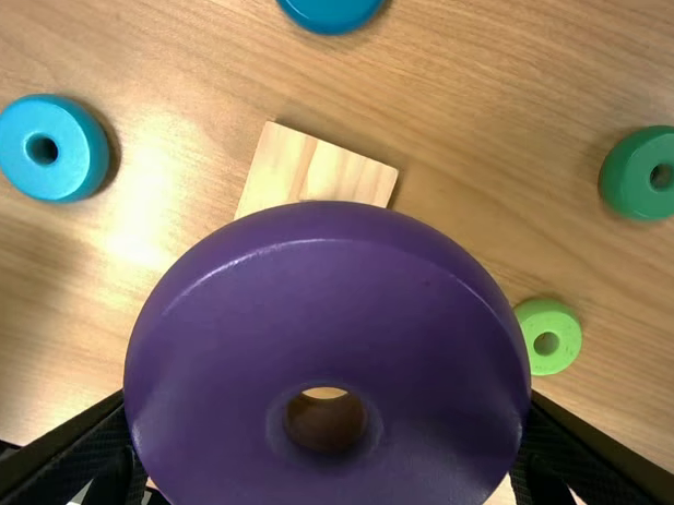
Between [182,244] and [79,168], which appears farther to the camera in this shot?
[182,244]

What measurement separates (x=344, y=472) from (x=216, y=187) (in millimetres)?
221

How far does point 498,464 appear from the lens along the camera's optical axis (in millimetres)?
79

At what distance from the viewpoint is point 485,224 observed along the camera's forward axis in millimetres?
281

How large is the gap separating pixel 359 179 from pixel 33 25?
209 mm

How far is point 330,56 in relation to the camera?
9.84 inches

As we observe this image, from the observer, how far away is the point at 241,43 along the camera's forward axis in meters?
0.246

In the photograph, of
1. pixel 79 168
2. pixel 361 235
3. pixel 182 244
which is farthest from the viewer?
pixel 182 244

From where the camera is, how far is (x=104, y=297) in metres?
0.283

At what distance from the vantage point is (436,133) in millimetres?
264

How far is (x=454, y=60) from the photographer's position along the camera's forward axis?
0.831 ft

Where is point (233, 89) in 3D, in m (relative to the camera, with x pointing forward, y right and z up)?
(0.252, -0.062, 0.098)

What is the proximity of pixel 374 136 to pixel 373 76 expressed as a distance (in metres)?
0.035

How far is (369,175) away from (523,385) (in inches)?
7.43

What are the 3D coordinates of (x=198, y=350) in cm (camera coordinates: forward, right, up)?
(6.9, -2.3, -1.6)

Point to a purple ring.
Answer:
(324, 274)

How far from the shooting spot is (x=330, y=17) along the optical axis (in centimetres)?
22.8

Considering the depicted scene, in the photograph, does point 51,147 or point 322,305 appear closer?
point 322,305
